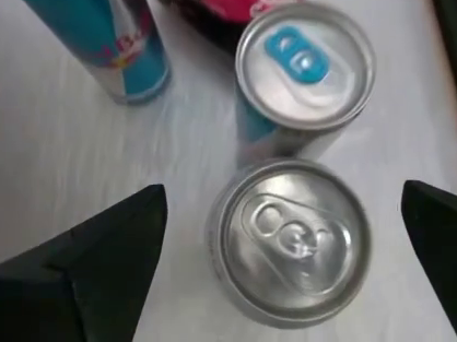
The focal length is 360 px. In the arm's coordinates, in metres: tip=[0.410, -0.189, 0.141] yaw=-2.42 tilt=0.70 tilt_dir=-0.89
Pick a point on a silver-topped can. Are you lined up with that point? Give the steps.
Silver-topped can: pixel (290, 235)
Going straight down, the gripper lands at: (275, 215)
Offset right in the picture ≈ 0.005 m
Offset up in the picture ≈ -0.007 m
Picture right, in the arm's axes = (cos(yaw), sin(yaw)) = (cos(-2.42), sin(-2.42)) = (-0.751, -0.661)
Picture up, in the arm's axes = (-sin(yaw), cos(yaw)) = (0.661, -0.751)
Move = offset right × picture right + offset up × picture up = 0.005 × (-0.751, -0.661) + (-0.007) × (0.661, -0.751) = (-0.008, 0.002) m
Target = tip + move = (0.410, -0.189) + (-0.008, 0.002) = (0.402, -0.187) m
Length of the move = √((-0.008)² + 0.002²) = 0.008 m
Lined up (within 0.02 m)? 0.008 < 0.02, so yes
